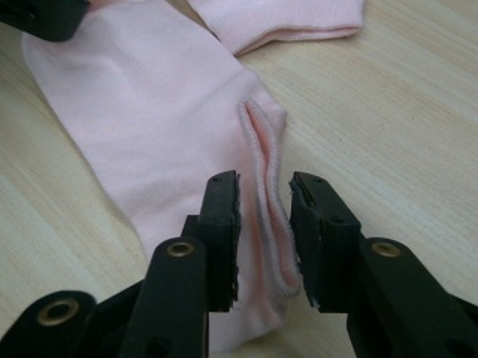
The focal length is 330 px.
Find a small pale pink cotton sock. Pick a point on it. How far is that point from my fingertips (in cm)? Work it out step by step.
Where the fingertips would meet: pixel (262, 197), depth ≈ 11.2 cm
Small pale pink cotton sock: pixel (172, 117), depth ≈ 14.2 cm
Forward = object depth − fingertip depth = 14.2 − 11.2 = 3.0 cm
Right of the fingertips ≈ -3.7 cm
Down from the fingertips ≈ -3.4 cm
Total distance = √(forward² + right² + down²) = √(3.0² + (-3.7)² + (-3.4)²) = 5.9 cm
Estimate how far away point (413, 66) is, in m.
0.14
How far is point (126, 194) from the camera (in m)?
0.13
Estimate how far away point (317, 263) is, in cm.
7.5
